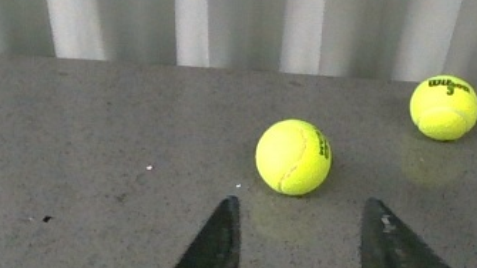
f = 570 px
whats the distance gripper tips -> the yellow tennis ball at (x=294, y=150)
roughly 15.3 inches
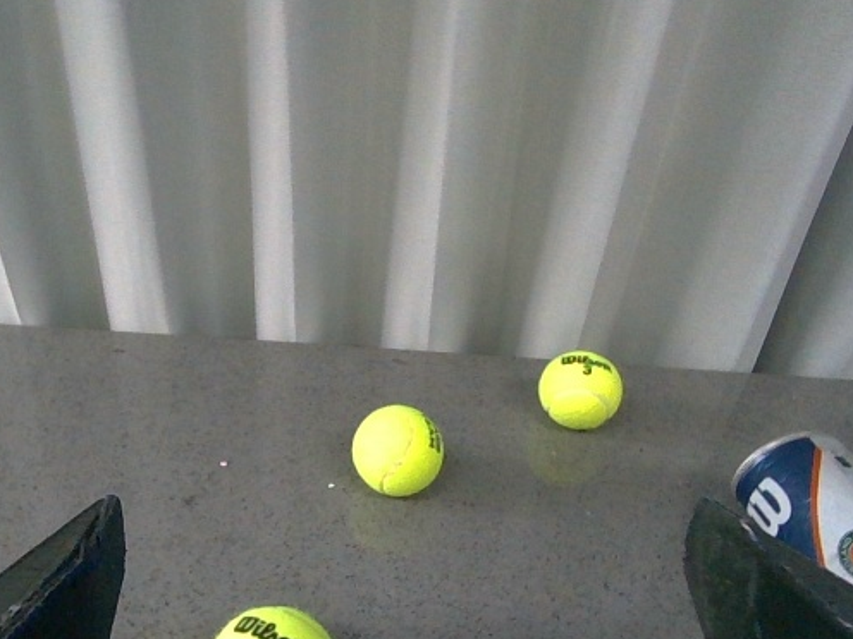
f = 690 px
whats the distance gripper tips -> the tennis can
roughly 15.7 inches
